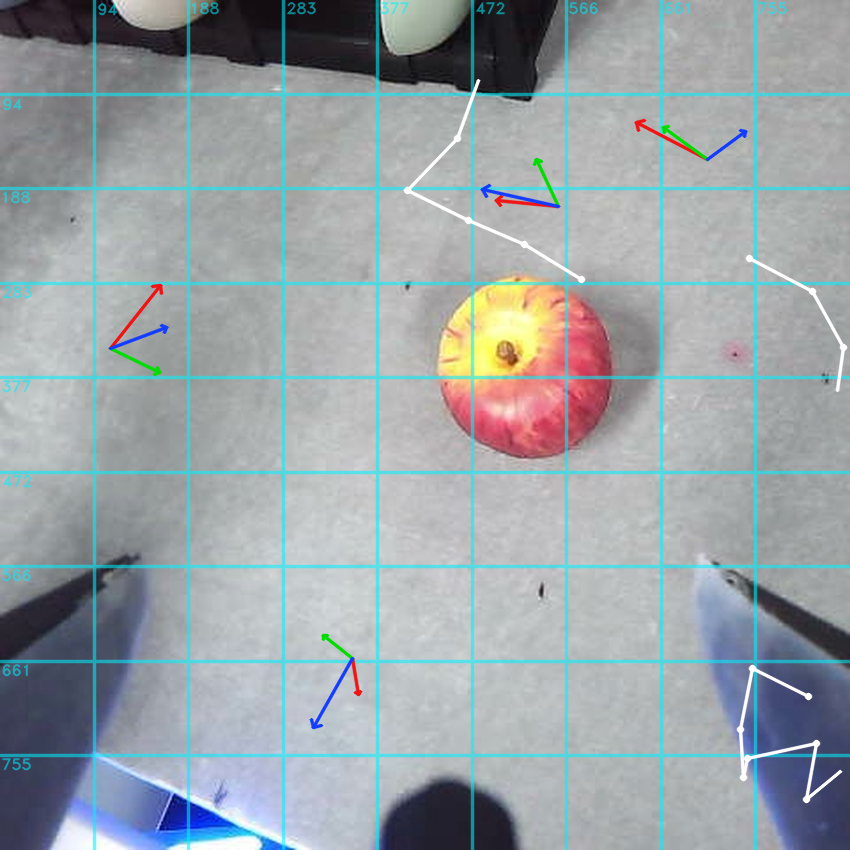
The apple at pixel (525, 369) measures 6.9 centimetres across.
